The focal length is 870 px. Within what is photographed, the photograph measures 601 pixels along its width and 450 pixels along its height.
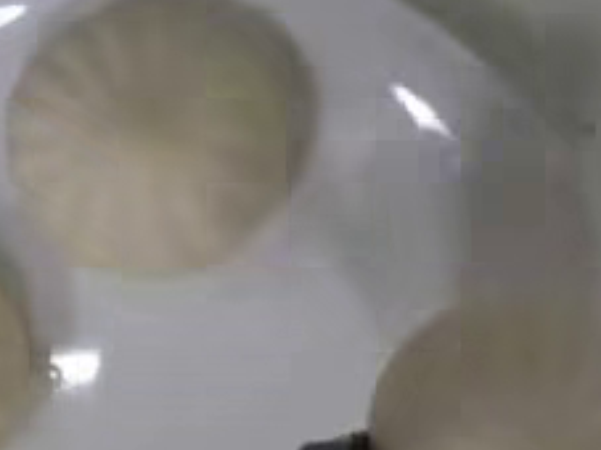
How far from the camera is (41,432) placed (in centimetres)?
29.8

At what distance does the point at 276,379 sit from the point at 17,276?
8.8cm

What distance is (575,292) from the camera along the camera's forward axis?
0.945ft

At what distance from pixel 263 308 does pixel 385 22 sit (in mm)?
101

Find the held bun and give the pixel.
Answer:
[509,416]

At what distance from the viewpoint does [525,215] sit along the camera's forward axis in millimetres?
287

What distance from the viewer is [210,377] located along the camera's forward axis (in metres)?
0.297

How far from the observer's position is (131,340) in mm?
296

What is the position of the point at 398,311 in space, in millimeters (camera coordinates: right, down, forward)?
(34, 29, 294)

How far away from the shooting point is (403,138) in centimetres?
28.7

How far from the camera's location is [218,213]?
291 millimetres

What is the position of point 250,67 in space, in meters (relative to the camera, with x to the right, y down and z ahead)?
(-0.015, -0.050, 0.285)

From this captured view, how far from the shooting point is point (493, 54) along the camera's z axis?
0.296 m

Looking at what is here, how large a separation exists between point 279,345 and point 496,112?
0.348ft

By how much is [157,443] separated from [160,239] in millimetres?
68
